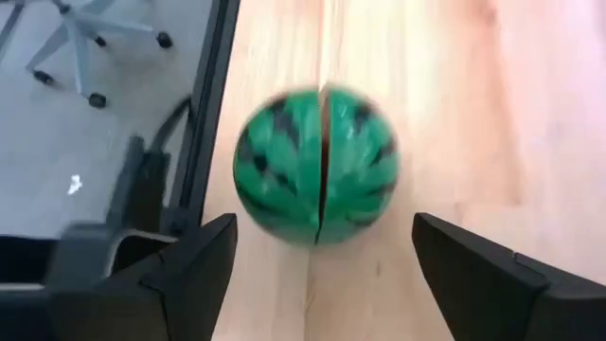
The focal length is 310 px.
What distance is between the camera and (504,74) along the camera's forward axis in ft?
0.491

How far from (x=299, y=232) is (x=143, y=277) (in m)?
0.049

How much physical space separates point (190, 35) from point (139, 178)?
4.829 ft

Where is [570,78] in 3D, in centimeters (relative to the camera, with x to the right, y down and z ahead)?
(12.6, -4.4, 14.3)

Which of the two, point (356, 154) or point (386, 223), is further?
point (386, 223)

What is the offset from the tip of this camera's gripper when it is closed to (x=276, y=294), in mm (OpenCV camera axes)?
(-21, 35, 27)

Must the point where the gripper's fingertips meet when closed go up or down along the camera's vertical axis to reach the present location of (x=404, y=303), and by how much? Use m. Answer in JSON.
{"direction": "down", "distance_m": 0.035}

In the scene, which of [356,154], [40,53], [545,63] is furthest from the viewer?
[40,53]

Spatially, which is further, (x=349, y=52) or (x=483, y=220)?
(x=349, y=52)

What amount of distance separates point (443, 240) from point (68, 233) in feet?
0.418

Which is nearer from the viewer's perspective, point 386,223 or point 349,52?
point 386,223

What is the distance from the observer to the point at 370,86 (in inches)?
6.36

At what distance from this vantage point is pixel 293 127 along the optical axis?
9.3 centimetres

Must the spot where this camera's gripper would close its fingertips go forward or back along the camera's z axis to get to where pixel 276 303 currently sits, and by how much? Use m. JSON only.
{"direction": "forward", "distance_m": 0.025}

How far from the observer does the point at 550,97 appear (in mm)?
141

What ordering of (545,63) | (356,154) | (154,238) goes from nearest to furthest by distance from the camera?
(356,154), (154,238), (545,63)

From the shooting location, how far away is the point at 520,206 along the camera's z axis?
0.422 feet

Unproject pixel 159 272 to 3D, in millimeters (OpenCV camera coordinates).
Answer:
(-29, 21, 64)

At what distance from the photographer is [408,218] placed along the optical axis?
136mm

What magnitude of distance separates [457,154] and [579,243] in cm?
5.6

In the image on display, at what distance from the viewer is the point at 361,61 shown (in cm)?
16.8

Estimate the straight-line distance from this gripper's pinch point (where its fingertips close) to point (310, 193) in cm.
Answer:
2.3

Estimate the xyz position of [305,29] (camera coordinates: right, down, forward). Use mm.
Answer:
(3, -85, 183)

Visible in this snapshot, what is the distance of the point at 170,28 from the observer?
143.1 cm

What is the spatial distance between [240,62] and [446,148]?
0.125 meters

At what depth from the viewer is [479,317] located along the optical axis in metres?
0.075

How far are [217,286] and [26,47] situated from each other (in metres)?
2.152
